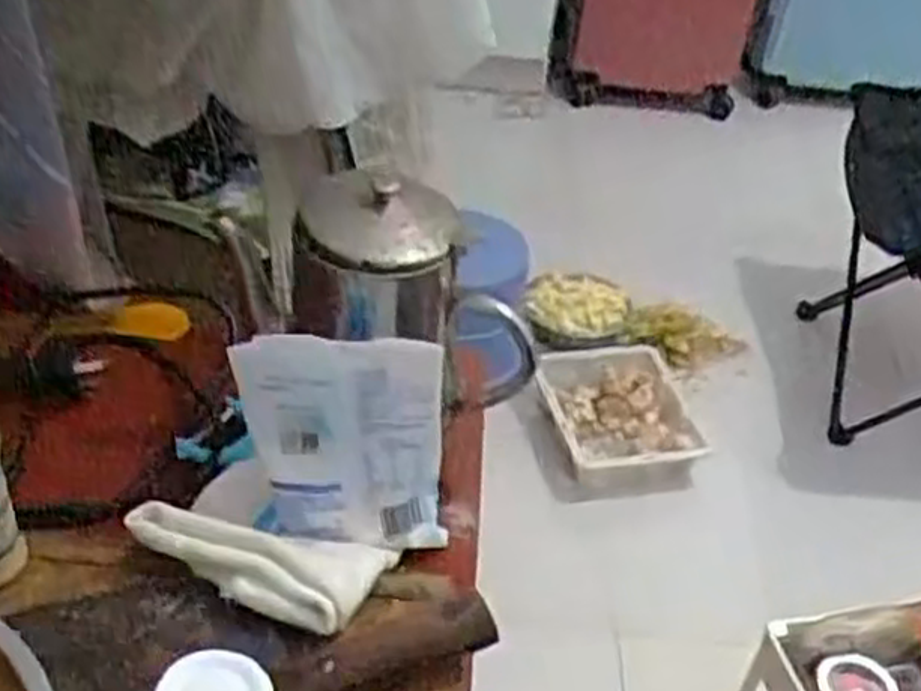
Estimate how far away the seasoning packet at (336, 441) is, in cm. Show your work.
Opposite edges: (232, 374), (443, 374)
True span ≈ 11.9 cm
Apparent span = 443 - 232 = 211 px
Focal length ≈ 1100 px
Depth = focal length * true span / apparent span = 1100 * 11.9 / 211 = 62.0 cm
